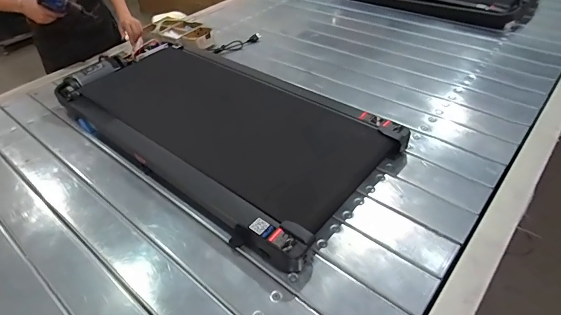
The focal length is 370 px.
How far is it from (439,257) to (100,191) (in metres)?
0.851

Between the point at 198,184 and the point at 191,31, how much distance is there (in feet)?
3.360

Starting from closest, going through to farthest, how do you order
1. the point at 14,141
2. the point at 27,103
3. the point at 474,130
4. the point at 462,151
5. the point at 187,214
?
the point at 187,214, the point at 462,151, the point at 474,130, the point at 14,141, the point at 27,103

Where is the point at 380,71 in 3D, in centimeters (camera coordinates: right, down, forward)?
(40.4, -35.0, 148.3)

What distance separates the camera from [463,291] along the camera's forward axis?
69.7 centimetres

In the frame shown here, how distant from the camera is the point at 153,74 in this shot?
3.952 ft

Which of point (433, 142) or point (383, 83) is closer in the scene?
point (433, 142)

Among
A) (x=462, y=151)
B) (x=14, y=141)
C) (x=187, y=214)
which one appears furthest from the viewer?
(x=14, y=141)

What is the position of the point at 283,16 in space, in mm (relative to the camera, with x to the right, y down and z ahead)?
(18, -783, 2030)

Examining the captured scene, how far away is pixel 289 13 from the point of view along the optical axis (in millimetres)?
2033

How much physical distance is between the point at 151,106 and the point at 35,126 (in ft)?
1.550

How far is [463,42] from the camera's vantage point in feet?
5.190

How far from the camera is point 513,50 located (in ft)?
4.842

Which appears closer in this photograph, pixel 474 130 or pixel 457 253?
pixel 457 253

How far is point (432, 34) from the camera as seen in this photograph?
171.0 cm

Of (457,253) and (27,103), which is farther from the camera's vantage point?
(27,103)

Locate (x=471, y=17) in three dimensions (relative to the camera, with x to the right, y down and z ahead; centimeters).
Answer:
(87.6, -64.2, 168.3)

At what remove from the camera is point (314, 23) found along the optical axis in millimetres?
2086

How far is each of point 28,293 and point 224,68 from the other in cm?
81.5

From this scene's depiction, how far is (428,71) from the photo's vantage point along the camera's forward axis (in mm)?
1548

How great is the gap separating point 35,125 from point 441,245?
4.273 feet

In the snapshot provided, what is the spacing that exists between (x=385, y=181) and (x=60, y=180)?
0.890 metres

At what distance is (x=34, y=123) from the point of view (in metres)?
1.256
